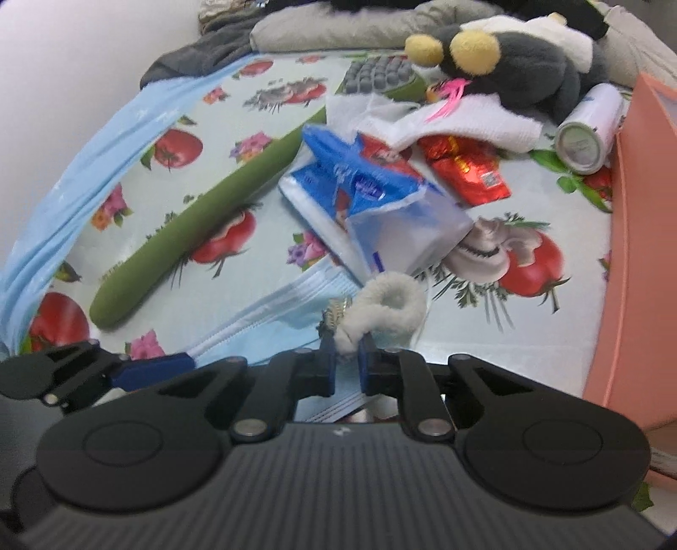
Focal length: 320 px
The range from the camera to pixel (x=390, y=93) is 313 mm.
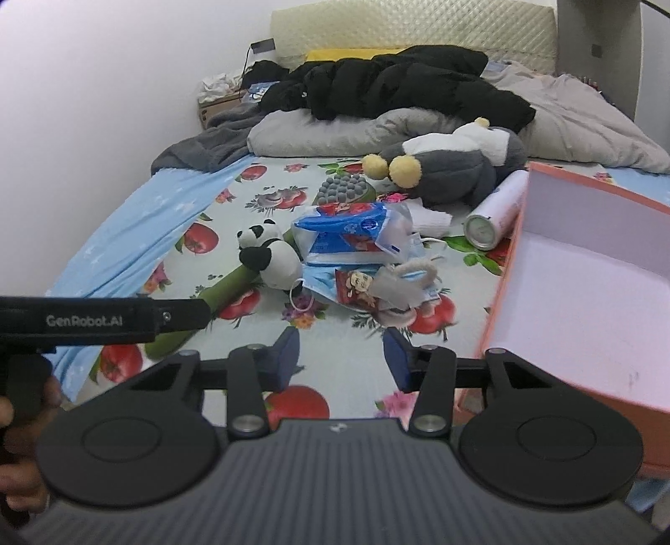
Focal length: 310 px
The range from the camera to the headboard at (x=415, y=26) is 1467 mm.
